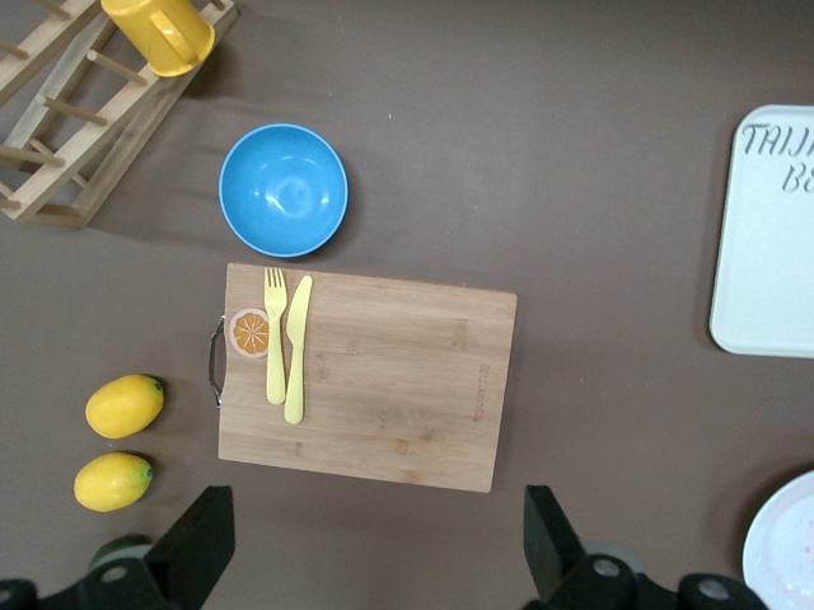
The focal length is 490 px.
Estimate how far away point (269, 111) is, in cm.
54.5
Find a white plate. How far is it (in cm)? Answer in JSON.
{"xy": [779, 549], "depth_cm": 57.5}
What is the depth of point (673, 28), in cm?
51.5
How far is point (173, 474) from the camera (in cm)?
60.7
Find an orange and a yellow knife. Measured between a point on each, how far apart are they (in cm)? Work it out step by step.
Orange: at (249, 323), depth ≈ 56.2 cm
Yellow knife: at (298, 311), depth ≈ 55.7 cm
Offset across the image ≈ 5.8 cm
Depth offset = 56.2 − 55.7 = 0.5 cm
Total distance = √(offset across the image² + depth offset²) = √(5.8² + 0.5²) = 5.8 cm
